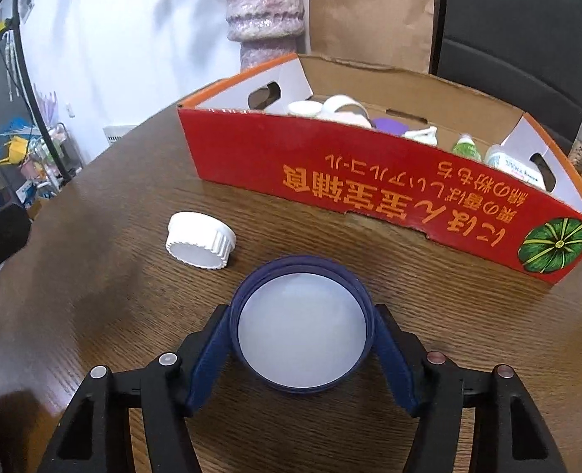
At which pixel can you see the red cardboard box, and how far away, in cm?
(347, 179), 14.8 cm

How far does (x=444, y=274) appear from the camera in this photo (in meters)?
0.14

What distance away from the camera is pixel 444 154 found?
0.350ft

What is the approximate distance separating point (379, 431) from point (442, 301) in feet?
0.27

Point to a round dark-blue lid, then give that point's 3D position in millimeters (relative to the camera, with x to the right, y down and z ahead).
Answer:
[302, 325], at (5, 43, 119)

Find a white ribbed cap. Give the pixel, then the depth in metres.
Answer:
[200,240], 0.125 metres

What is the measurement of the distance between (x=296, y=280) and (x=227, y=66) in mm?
557

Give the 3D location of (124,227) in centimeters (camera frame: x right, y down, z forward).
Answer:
(-14.0, -0.8, 18.2)

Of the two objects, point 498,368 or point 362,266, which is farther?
point 362,266

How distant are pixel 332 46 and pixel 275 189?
0.32 metres

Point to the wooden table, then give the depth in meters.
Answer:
[97, 292], 0.142 meters

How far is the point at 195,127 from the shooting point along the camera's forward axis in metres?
0.17

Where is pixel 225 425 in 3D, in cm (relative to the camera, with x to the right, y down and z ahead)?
(-3.2, 8.8, 9.3)

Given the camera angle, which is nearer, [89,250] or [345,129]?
[345,129]

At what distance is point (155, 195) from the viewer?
0.679ft

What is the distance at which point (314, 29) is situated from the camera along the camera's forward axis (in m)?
0.32

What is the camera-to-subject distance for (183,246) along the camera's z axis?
0.423 feet

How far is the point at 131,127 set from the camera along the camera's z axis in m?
0.75

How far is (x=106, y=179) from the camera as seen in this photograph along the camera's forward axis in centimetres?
23.9

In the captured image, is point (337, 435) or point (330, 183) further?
point (330, 183)

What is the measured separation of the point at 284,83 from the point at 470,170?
0.24m
